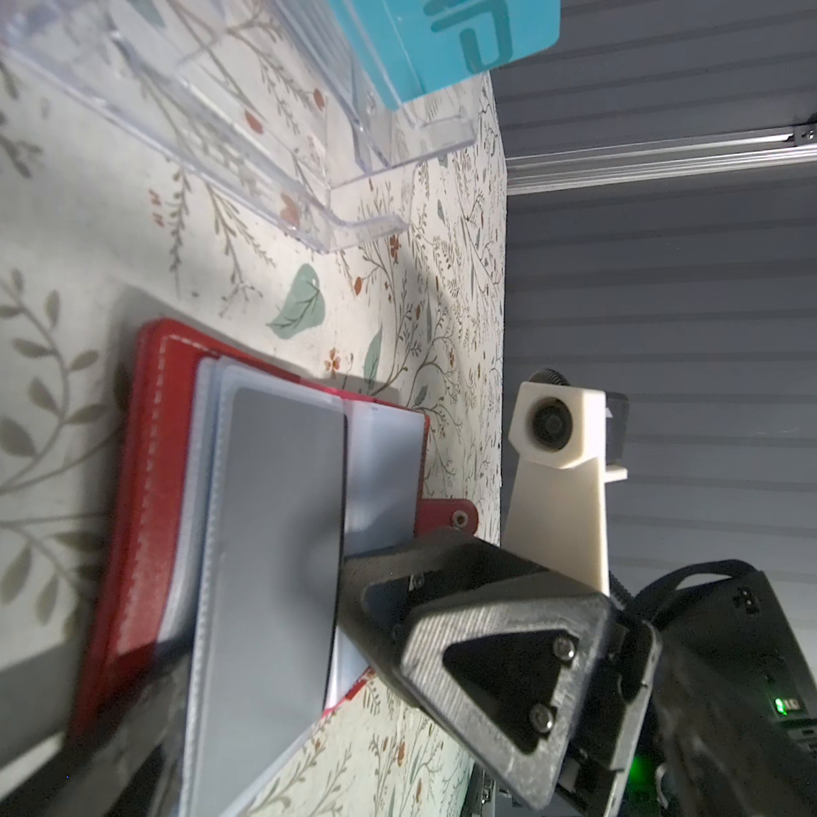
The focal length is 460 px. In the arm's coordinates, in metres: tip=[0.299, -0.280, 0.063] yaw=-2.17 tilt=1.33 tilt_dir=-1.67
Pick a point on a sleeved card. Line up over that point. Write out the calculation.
Sleeved card: pixel (276, 552)
Where the gripper would land: (240, 648)
Gap right in the picture ≈ 0.013 m
Gap up in the picture ≈ 0.018 m
Picture right, in the arm's axes = (cos(yaw), sin(yaw)) = (cos(-2.17), sin(-2.17)) = (-0.564, -0.826)
Picture up, in the arm's axes = (-sin(yaw), cos(yaw)) = (0.826, -0.564)
Move = gap right × picture right + gap up × picture up = 0.013 × (-0.564, -0.826) + 0.018 × (0.826, -0.564) = (0.008, -0.021) m
Goal = tip + move = (0.299, -0.280) + (0.008, -0.021) = (0.307, -0.301) m
Length of the move = √(0.008² + (-0.021)²) = 0.022 m
Lined up to begin with (within 0.02 m)? 0.022 ≥ 0.02, so no
